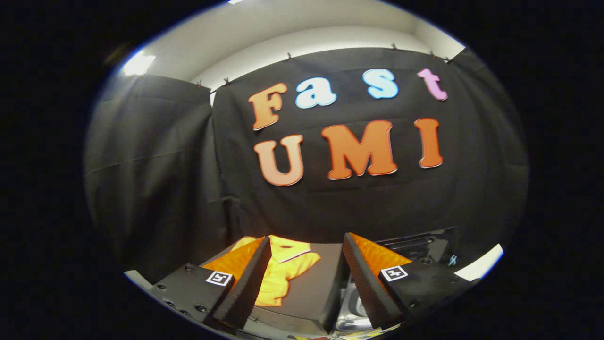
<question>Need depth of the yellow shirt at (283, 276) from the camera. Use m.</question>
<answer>0.330 metres</answer>
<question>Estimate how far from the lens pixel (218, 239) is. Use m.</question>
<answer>0.888 metres</answer>
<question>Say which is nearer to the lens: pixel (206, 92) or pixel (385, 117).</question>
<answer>pixel (385, 117)</answer>
